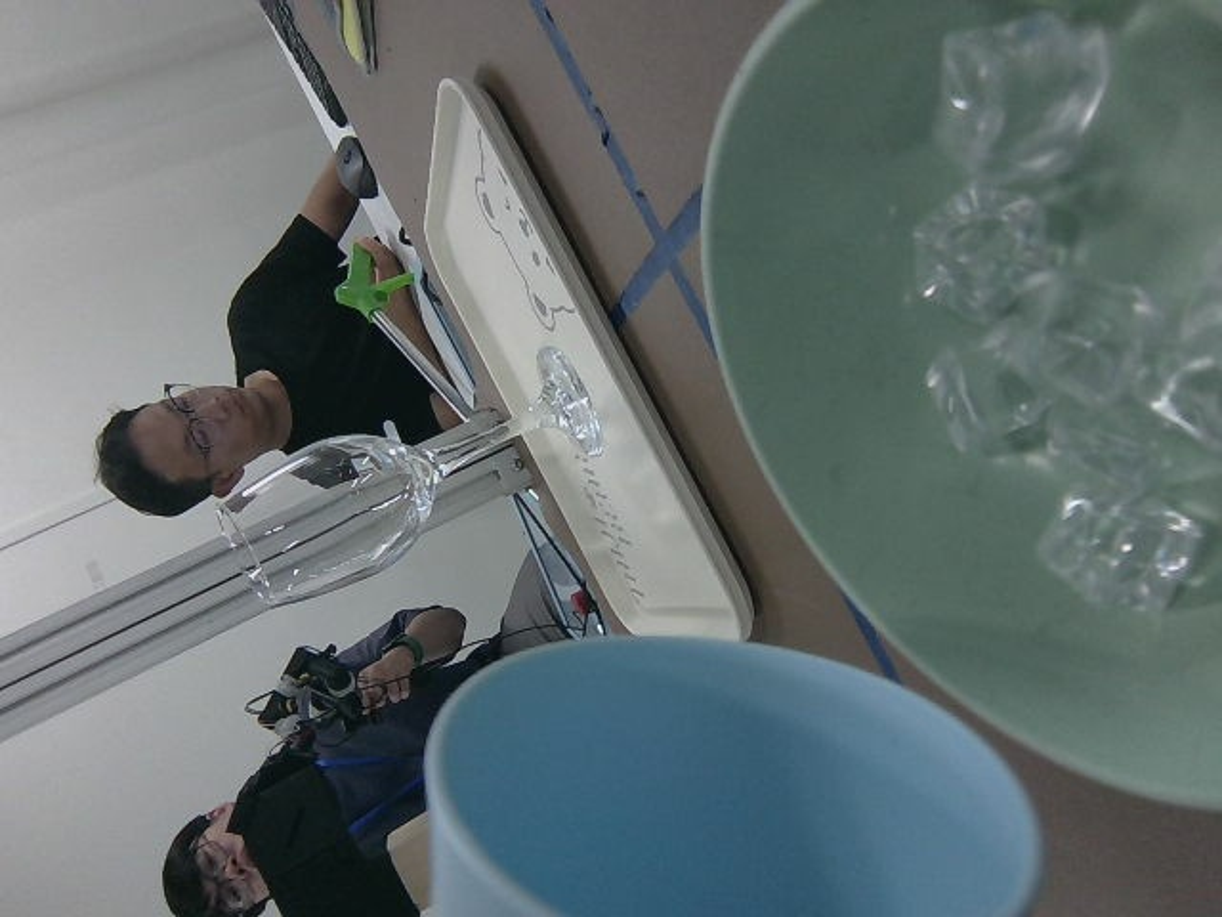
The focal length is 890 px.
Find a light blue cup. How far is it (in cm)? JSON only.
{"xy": [850, 759], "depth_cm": 16.9}
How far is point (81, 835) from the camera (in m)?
2.20
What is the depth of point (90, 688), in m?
0.60
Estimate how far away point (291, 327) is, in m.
1.59
